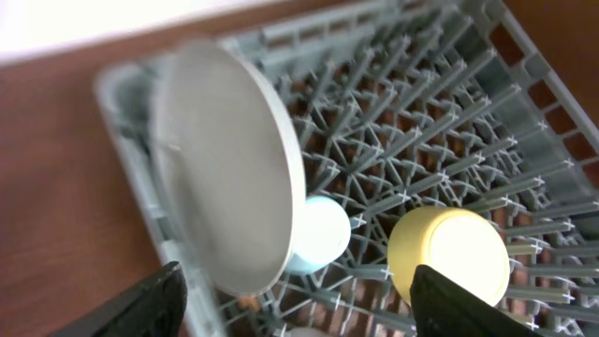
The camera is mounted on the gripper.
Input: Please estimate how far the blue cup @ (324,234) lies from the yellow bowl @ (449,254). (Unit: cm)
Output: 13.0 centimetres
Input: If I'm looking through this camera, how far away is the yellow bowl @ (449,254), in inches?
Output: 11.4 inches
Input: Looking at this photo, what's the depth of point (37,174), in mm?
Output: 333 millimetres
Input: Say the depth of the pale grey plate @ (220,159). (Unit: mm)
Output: 232 millimetres
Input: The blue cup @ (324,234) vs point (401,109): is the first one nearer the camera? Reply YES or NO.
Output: YES
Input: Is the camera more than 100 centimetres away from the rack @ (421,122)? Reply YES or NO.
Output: NO
